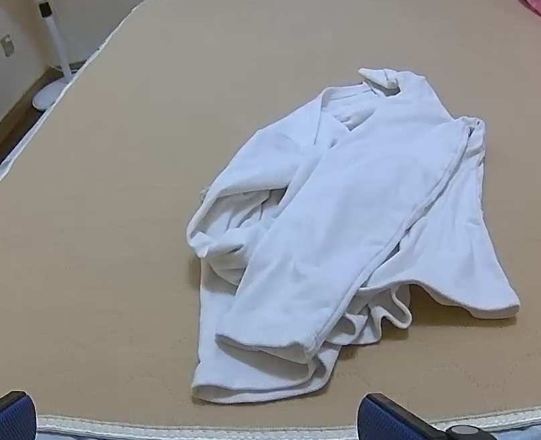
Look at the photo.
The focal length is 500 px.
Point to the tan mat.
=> (80, 205)
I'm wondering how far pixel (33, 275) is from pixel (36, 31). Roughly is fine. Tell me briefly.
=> In the real scene, pixel (36, 31) and pixel (33, 275) are separated by 205 cm, point to point.
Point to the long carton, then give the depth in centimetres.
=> I don't see the long carton anywhere in the frame.
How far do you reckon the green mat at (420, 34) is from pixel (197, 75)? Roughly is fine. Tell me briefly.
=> This image doesn't seem to have a green mat in it.
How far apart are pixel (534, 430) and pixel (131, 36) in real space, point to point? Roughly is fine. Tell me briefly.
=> The straight-line distance between pixel (534, 430) and pixel (131, 36) is 127 cm.
